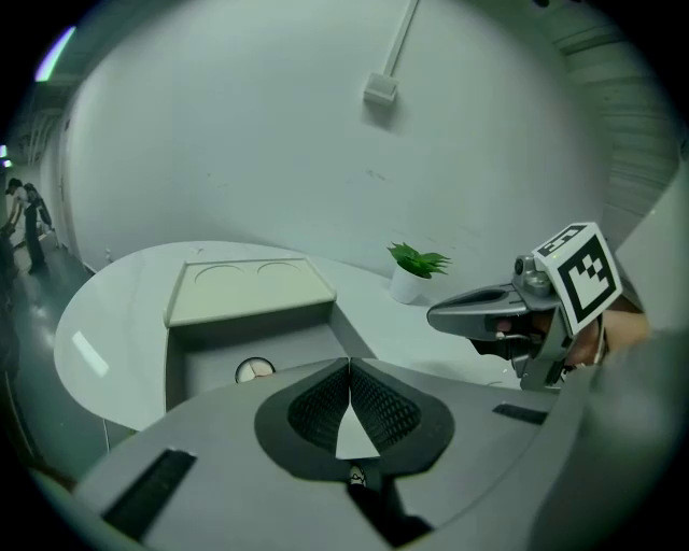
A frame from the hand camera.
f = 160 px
Question: Is it the spot at pixel (x=266, y=271) or the spot at pixel (x=265, y=163) that's farther from the camera?
A: the spot at pixel (x=265, y=163) B: the spot at pixel (x=266, y=271)
Answer: A

Question: For this image, determine the depth of the spot at pixel (x=486, y=316).
A: 162 mm B: 112 mm
Answer: B

Question: Can you tell me which is farther away, the spot at pixel (x=437, y=206) or the spot at pixel (x=271, y=139)?
A: the spot at pixel (x=437, y=206) B: the spot at pixel (x=271, y=139)
Answer: A

Question: Estimate depth: the spot at pixel (x=395, y=208).
A: 227 mm B: 336 mm C: 495 mm
Answer: C

Question: Estimate the distance that separates the spot at pixel (x=395, y=208) and the spot at pixel (x=266, y=271).
A: 858 mm B: 218 mm C: 1699 mm D: 433 mm
Answer: D

Question: what's the real distance the spot at pixel (x=220, y=168) to the spot at pixel (x=437, y=206)
A: 1194 mm B: 762 mm
Answer: B

Question: Depth estimate for the spot at pixel (x=220, y=168), please.
A: 680 mm B: 412 mm C: 250 mm D: 1123 mm
Answer: B

